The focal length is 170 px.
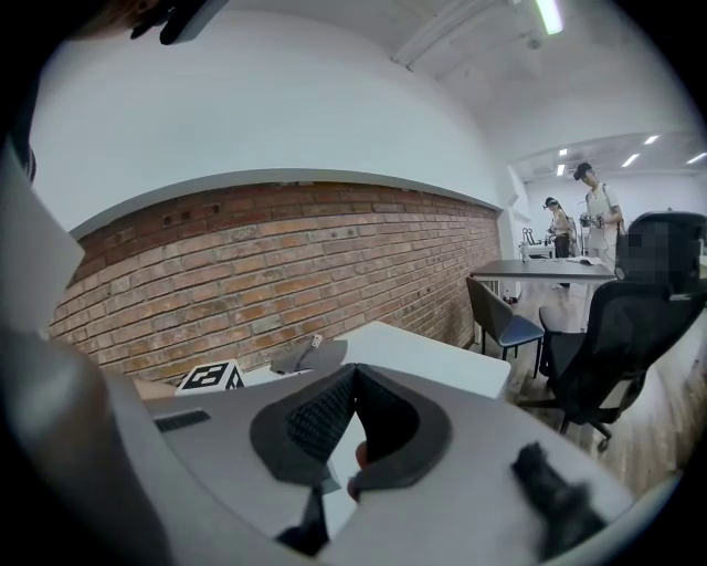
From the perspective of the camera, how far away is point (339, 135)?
0.565m

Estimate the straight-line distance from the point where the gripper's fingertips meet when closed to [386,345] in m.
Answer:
0.539

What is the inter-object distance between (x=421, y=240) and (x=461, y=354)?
0.781 m

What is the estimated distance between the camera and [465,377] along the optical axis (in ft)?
1.137

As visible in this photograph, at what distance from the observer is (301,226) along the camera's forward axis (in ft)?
2.125

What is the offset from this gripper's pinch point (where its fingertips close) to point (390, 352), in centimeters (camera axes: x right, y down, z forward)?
(12.6, 18.7, 44.4)

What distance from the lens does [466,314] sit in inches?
56.09

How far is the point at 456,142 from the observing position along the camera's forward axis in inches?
44.29

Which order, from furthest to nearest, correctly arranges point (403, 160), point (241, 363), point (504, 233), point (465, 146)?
point (504, 233) > point (465, 146) > point (403, 160) > point (241, 363)

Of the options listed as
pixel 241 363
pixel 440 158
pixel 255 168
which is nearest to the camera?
pixel 255 168

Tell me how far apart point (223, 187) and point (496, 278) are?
192.7 centimetres

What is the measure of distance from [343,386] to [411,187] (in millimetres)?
1072

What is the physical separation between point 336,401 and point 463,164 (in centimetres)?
183.3

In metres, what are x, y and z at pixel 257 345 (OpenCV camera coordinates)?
(-0.382, 0.241, 0.571)

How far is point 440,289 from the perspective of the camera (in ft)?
3.785

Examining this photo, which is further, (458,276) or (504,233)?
(504,233)

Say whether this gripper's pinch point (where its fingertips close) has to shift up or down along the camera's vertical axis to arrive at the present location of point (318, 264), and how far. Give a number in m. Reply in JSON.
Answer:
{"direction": "up", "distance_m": 0.132}

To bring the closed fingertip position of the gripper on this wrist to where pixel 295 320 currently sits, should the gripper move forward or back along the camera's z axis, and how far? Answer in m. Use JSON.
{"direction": "forward", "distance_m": 0.541}

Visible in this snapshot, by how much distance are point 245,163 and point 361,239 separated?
570 mm

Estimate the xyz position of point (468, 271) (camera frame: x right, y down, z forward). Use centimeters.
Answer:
(107.9, -11.5, 141.9)

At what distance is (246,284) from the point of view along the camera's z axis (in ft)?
1.811

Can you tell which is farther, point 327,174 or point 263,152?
point 327,174

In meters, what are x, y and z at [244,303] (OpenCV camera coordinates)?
(-0.413, 0.074, 0.548)

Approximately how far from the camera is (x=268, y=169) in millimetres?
453

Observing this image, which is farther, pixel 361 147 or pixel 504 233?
pixel 504 233

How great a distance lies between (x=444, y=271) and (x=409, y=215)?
1.716ft

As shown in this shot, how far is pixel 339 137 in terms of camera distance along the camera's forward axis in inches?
22.31
